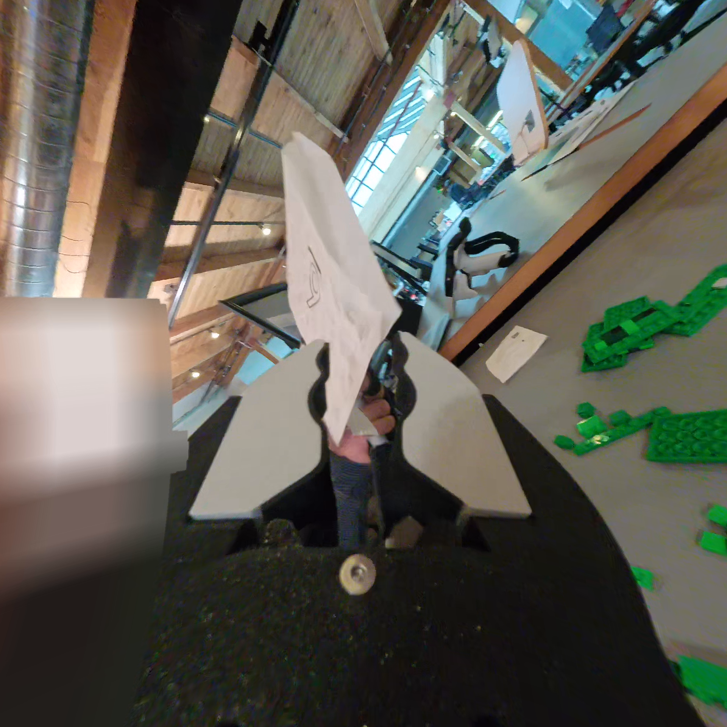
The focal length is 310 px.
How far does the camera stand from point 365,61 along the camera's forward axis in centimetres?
475.6

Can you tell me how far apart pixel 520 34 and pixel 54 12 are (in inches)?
226.40

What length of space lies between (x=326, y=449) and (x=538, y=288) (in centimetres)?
55.2

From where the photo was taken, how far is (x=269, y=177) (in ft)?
15.24

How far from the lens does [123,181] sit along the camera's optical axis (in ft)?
6.61

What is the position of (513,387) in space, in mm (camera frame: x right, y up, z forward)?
(185, -29, 375)

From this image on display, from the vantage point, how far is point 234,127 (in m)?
3.32

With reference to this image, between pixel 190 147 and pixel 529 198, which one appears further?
pixel 190 147

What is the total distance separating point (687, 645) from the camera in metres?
0.13

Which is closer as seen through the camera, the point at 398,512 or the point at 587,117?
the point at 398,512

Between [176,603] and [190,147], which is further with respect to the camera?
[190,147]

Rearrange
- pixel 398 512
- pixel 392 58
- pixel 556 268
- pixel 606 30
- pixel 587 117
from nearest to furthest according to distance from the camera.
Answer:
pixel 398 512
pixel 556 268
pixel 587 117
pixel 606 30
pixel 392 58

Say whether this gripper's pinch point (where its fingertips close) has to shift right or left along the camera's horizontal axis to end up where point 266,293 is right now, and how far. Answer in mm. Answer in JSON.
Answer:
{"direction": "left", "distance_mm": 205}

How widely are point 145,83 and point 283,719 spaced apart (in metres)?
2.67

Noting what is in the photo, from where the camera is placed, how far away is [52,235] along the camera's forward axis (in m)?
1.71

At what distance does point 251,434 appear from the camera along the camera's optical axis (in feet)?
0.26

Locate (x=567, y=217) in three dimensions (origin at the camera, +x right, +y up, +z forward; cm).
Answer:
(31.0, 22.2, 46.3)

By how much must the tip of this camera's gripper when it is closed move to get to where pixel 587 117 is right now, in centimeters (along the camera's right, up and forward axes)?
(56.3, 60.7, 62.1)

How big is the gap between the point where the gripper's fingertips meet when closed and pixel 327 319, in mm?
42

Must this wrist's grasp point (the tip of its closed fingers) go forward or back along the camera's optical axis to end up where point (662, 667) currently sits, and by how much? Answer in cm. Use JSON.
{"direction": "back", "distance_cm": 10.1}

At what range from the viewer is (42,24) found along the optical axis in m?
1.22

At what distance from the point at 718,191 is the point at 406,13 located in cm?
682.1

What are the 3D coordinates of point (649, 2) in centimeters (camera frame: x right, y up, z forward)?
(213.7, 269.8, 228.2)

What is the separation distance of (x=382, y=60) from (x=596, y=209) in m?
6.33

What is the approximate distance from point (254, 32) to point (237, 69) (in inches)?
14.22

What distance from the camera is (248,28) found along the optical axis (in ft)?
8.84

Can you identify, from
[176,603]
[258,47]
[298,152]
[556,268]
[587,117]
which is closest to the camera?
[176,603]
